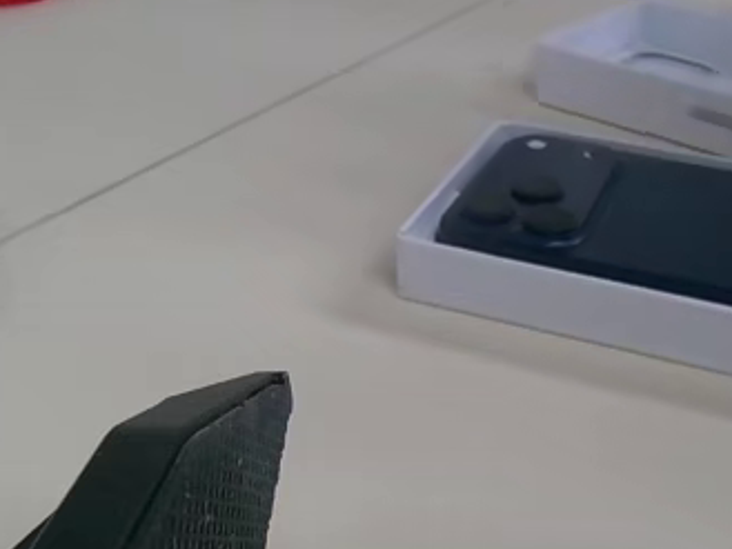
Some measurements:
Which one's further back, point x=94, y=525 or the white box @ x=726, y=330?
The white box @ x=726, y=330 is the more distant one.
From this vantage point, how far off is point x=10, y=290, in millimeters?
I'd say 282 mm.
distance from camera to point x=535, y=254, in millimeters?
Approximately 248 mm.
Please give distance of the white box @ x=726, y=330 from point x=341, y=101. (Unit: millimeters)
I'd say 227 mm.
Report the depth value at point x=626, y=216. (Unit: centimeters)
It's about 26.3 cm away.
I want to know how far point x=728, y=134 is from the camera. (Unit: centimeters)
35.2 cm from the camera.
